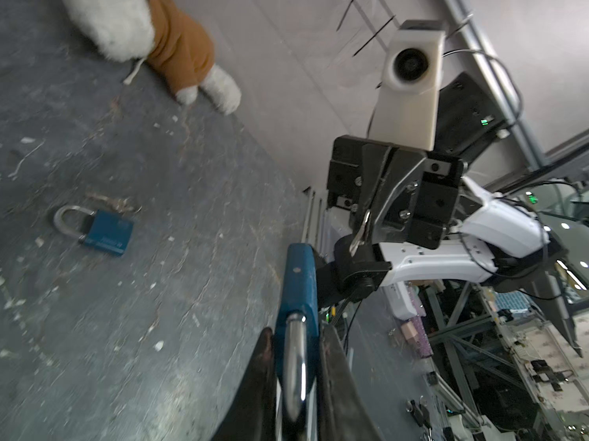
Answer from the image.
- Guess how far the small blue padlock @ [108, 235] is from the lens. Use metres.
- 0.256 m
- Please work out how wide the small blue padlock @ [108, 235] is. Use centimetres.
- 3.3 cm
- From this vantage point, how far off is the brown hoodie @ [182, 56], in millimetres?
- 441 mm
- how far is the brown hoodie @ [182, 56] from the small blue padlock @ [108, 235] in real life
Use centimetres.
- 31.2 cm
